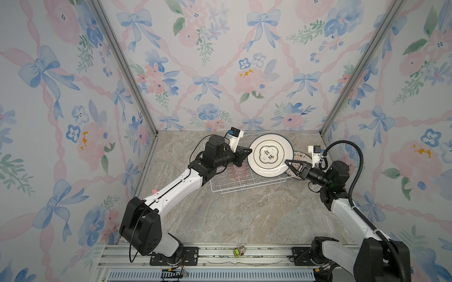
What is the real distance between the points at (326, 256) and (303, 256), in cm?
13.2
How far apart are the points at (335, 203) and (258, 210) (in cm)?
38.5
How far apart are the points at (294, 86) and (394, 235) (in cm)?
82.9
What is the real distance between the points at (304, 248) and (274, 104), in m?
0.792
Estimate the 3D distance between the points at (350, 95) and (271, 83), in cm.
45.4
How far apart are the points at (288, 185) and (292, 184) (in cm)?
2.1
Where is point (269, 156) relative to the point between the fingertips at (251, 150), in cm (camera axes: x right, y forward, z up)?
8.4, 1.2, -2.7
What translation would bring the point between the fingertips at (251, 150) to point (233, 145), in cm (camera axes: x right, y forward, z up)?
-7.9, -7.2, 1.8
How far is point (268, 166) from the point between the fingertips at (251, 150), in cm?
11.0
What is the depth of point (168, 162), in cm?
107.6
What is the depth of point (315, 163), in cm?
71.2
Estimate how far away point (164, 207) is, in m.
0.454
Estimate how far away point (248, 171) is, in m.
1.020
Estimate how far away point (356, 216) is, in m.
0.515
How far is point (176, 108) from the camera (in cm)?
111.8
